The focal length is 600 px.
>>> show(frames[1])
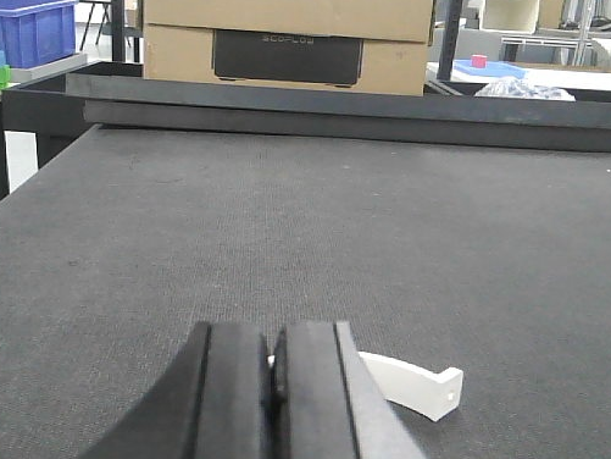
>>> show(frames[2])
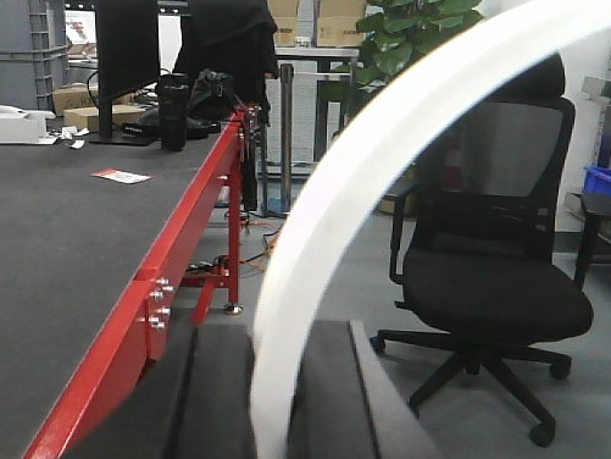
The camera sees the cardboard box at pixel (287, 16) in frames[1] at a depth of 0.933 m.
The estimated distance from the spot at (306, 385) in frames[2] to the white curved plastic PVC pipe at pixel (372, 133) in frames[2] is 0.038 m.
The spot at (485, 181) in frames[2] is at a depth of 2.096 m.
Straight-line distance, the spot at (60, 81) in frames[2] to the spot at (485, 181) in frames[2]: 1.589 m.
